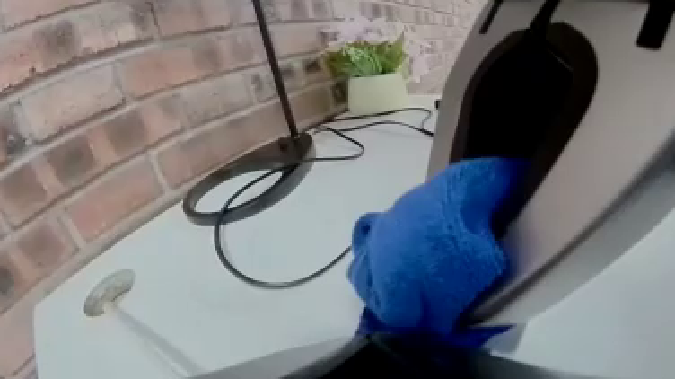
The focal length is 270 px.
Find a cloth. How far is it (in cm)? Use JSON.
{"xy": [433, 257], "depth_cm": 7.6}
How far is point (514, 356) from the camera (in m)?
0.111
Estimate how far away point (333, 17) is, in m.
0.505
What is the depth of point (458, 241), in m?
0.073
